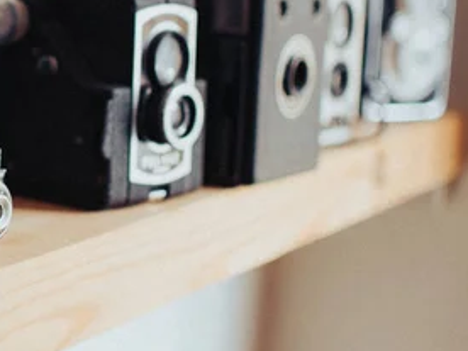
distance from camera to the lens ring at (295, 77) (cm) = 85.3
